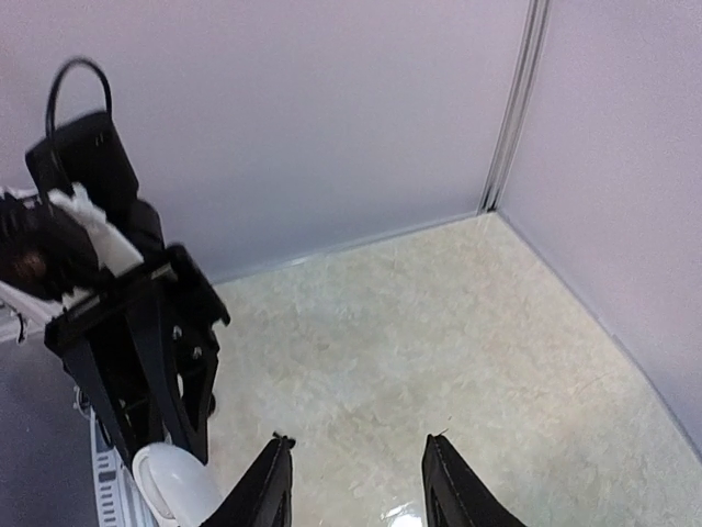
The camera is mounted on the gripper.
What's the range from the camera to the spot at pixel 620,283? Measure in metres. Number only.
0.539
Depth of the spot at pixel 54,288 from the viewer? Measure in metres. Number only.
0.126
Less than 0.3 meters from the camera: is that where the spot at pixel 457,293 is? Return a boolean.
False
